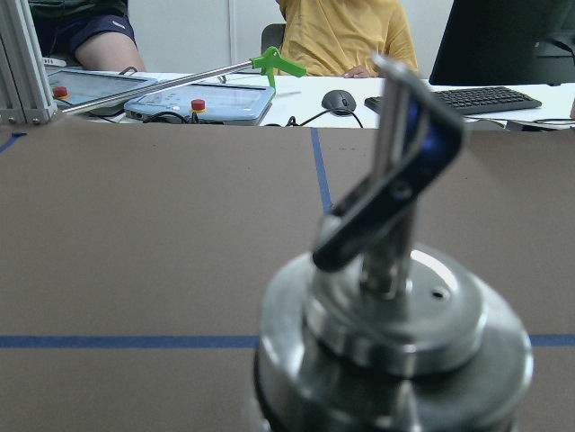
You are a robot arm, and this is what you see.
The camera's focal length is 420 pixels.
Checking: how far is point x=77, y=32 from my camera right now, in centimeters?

about 135.7 cm

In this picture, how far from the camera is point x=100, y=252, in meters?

about 0.356 m

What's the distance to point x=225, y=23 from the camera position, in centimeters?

about 223.0 cm

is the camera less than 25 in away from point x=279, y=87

no

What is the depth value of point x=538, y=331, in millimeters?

about 298 mm

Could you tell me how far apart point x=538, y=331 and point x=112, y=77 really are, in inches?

about 42.1 in

